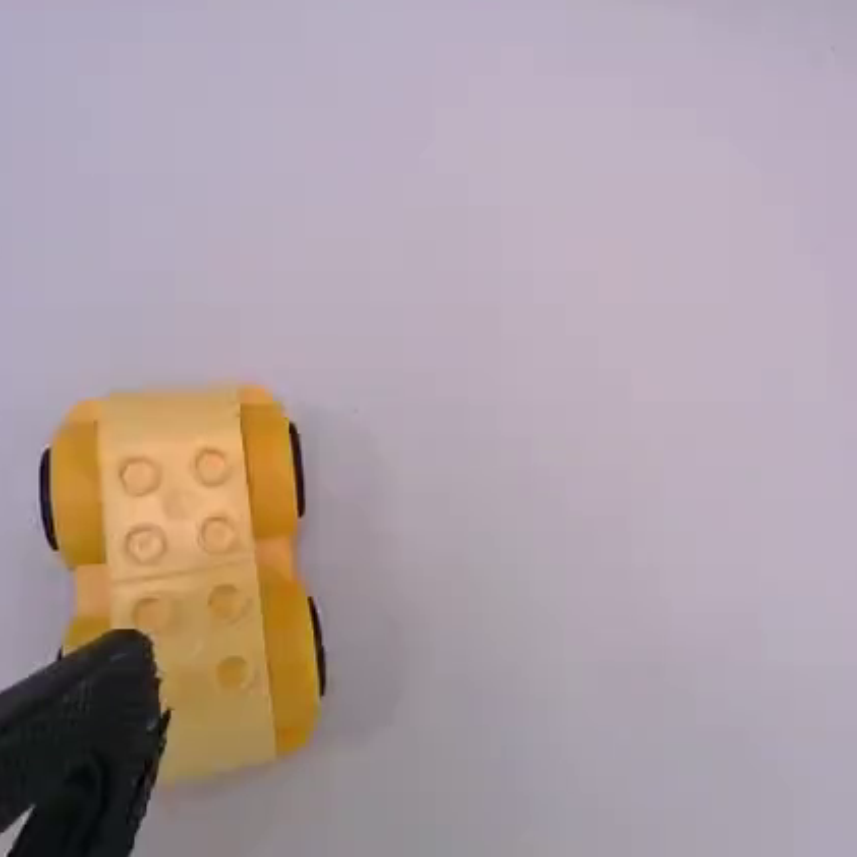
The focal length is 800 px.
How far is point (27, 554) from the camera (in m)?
0.205
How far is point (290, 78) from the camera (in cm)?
26.5
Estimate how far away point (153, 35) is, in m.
0.252
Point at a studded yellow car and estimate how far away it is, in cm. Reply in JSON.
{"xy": [169, 489], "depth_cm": 18.5}
